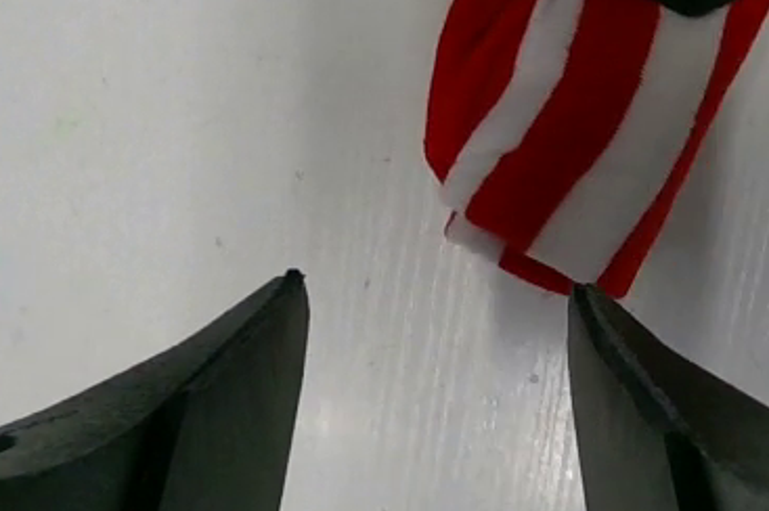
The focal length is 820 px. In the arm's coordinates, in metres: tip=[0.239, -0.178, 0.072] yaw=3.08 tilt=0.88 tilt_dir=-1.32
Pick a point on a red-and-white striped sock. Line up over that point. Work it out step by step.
Red-and-white striped sock: pixel (577, 95)
Where the gripper would land: (533, 256)
Offset right in the image ≈ 0.018 m
Offset up in the image ≈ 0.038 m
Image right, in the arm's axes = (cos(yaw), sin(yaw)) = (cos(3.08), sin(3.08)) = (-0.998, 0.062)
Image up, in the arm's axes = (-sin(yaw), cos(yaw)) = (-0.062, -0.998)
Move = offset right · image right + offset up · image up = 0.018 · (-0.998, 0.062) + 0.038 · (-0.062, -0.998) = (-0.020, -0.037) m
Target = tip + move = (0.239, -0.178) + (-0.020, -0.037) = (0.219, -0.215) m
Length of the move = √((-0.020)² + (-0.037)²) = 0.042 m
Lined up before moving (within 0.02 m)? 0.042 ≥ 0.02, so no
